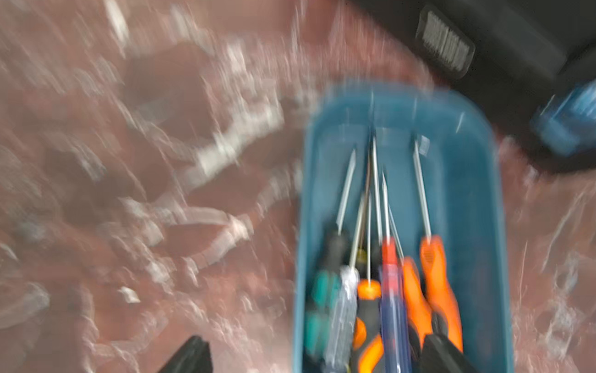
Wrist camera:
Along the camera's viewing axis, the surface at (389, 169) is 309 mm out.
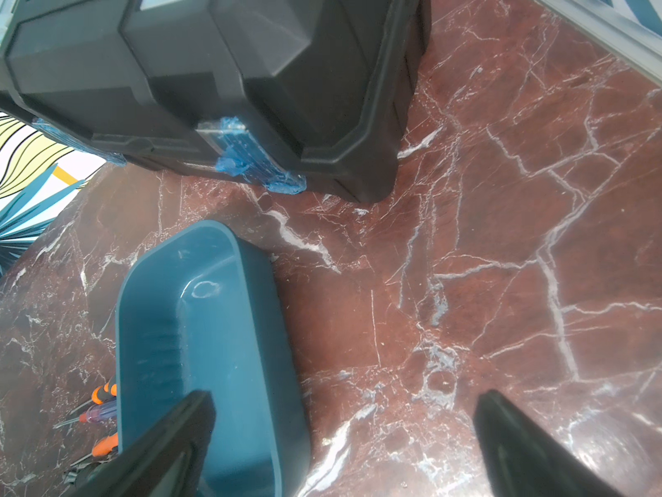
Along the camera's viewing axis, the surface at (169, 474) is 79 mm out.
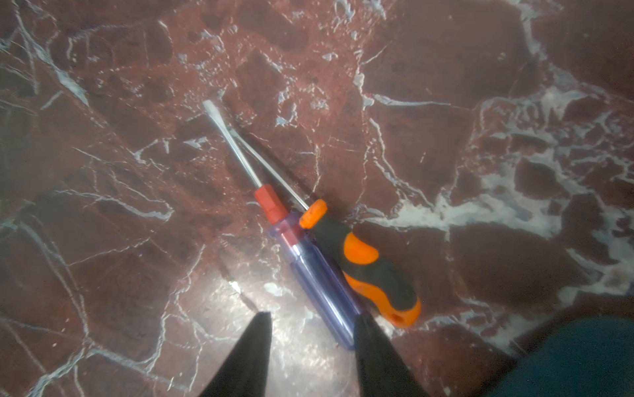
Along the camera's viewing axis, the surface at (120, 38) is 158 mm out.
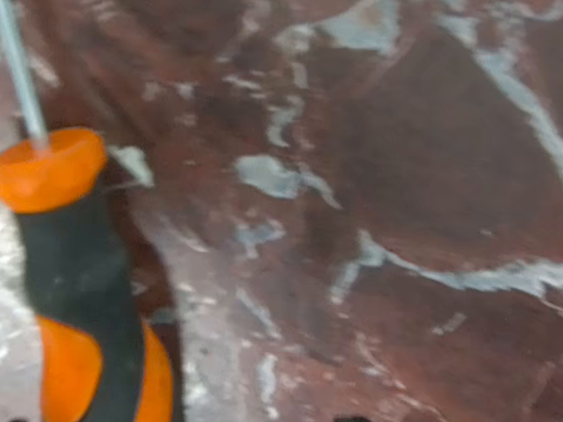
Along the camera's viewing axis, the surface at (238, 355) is 126 mm out.
